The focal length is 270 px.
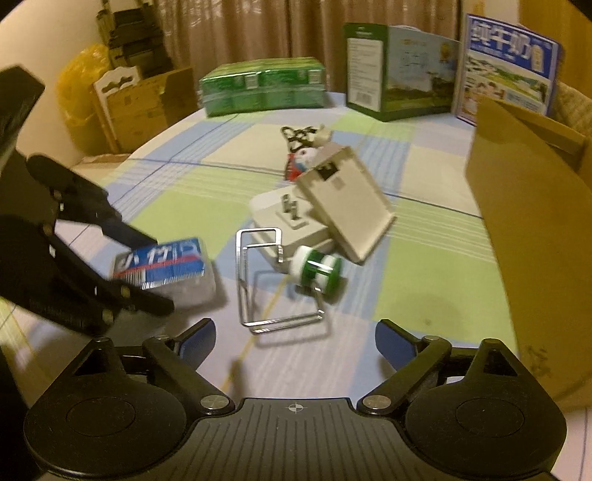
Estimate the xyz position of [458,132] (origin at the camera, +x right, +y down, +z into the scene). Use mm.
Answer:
(340, -259, 463)

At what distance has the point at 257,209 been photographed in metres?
0.282

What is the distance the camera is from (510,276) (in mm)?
193

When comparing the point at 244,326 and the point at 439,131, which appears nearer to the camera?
the point at 244,326

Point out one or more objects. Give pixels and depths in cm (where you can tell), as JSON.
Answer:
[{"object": "beige stand", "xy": [344, 200], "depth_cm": 24.2}, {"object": "white plug adapter", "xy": [285, 218], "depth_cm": 23.6}, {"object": "green carton", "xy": [396, 70], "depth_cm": 41.0}, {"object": "yellow bag", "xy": [80, 85]}, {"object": "wire holder", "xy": [242, 265]}, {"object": "green drink pack", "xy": [263, 91], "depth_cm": 50.7}]

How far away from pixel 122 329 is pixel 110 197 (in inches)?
10.26

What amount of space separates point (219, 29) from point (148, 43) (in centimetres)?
56.8

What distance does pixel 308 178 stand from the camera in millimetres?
226

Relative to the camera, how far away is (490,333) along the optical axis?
174 mm

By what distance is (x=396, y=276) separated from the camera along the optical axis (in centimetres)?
22.4

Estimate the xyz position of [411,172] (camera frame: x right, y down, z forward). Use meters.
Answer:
(0.160, -0.115, 0.344)

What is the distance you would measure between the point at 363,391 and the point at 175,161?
421mm

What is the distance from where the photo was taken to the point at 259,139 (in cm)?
43.8

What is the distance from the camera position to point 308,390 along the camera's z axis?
0.161 metres

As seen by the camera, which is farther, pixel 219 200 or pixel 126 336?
pixel 219 200

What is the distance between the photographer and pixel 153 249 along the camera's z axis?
0.204 meters

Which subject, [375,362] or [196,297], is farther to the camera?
[196,297]

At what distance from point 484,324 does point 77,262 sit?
283 millimetres
